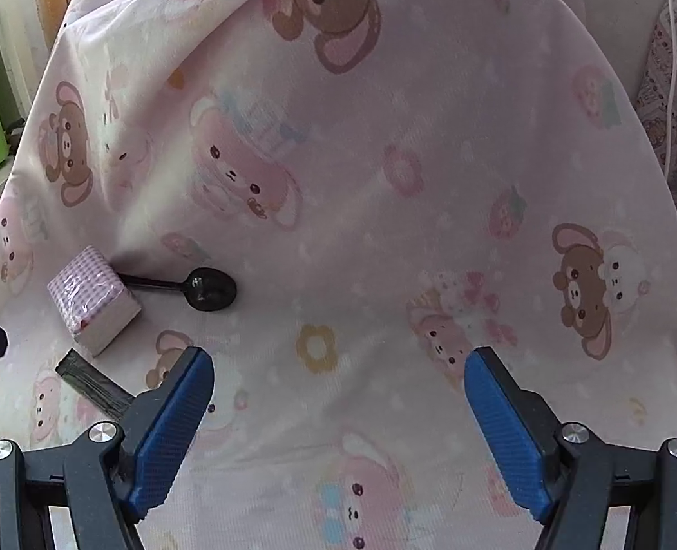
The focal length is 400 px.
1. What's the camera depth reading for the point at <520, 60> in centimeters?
14.7
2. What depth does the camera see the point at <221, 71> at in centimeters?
16.3
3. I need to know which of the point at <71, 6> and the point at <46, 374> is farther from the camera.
point at <71, 6>
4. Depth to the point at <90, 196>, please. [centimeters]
27.1
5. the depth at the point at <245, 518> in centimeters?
16.2
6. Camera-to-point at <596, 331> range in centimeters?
22.0
